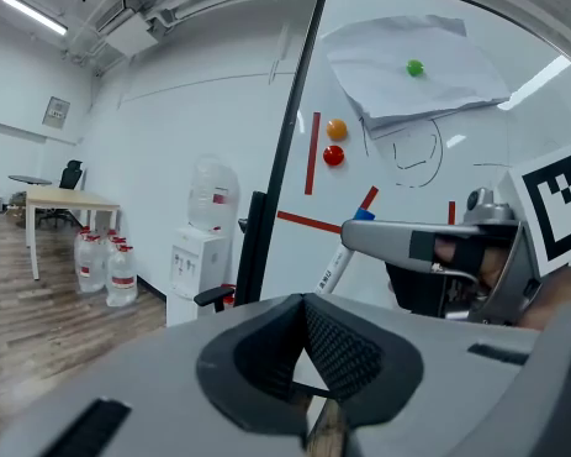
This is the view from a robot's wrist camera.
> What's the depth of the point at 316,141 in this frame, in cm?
25.2
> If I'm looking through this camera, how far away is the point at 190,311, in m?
1.160
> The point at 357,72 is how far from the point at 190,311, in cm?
144.9
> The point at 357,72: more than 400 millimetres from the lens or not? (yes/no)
no
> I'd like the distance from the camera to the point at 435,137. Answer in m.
0.201
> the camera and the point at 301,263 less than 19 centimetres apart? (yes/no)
no
